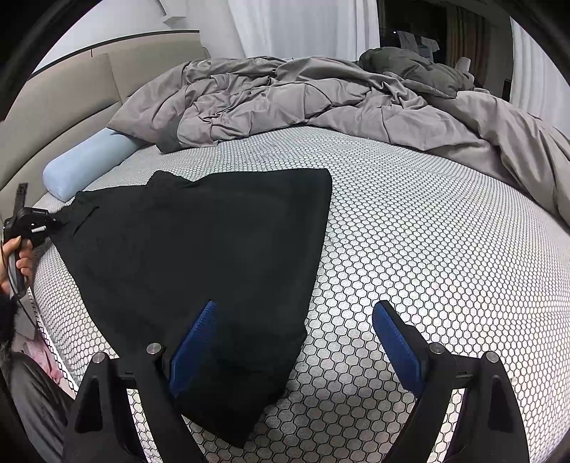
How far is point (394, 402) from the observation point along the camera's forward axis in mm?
114

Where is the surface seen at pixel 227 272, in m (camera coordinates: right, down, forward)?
(-0.055, 0.024, 0.177)

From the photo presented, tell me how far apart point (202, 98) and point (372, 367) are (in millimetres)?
824

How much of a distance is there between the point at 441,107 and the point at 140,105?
1.033 m

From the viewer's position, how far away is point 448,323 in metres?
0.149

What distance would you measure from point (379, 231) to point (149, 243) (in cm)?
26.7

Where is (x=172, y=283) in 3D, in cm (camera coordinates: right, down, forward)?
(-10.7, 3.6, 17.1)

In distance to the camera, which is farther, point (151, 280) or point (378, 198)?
point (378, 198)

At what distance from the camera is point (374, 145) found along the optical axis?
1.429 feet

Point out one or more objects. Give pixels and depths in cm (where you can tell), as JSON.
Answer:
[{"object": "honeycomb-patterned mattress", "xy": [410, 249], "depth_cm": 21.4}, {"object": "blue pillow", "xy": [86, 160]}, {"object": "grey duvet", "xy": [321, 103], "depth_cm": 51.2}]

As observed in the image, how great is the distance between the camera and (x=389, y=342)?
87 mm

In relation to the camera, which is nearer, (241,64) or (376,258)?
(376,258)

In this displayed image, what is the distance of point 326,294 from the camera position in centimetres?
18.8

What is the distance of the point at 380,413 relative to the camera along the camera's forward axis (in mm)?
110

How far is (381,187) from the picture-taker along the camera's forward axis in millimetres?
304

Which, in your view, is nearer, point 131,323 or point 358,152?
point 131,323

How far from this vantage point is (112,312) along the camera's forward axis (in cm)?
14.9

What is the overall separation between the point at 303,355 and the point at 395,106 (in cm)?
58.5
